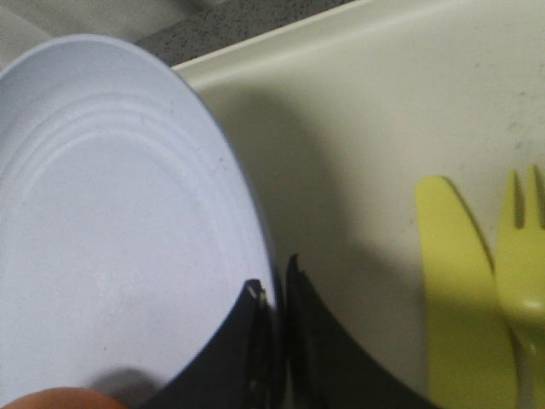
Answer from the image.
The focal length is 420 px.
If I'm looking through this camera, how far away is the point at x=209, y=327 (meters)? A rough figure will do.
roughly 0.14 meters

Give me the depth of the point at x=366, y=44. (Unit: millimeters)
roughly 184 millimeters

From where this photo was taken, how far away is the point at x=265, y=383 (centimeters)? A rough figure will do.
roughly 9 centimeters

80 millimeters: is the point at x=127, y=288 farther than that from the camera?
yes

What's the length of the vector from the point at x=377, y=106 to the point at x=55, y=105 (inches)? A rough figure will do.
roughly 5 inches

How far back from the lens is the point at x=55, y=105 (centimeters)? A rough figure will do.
roughly 18 centimeters

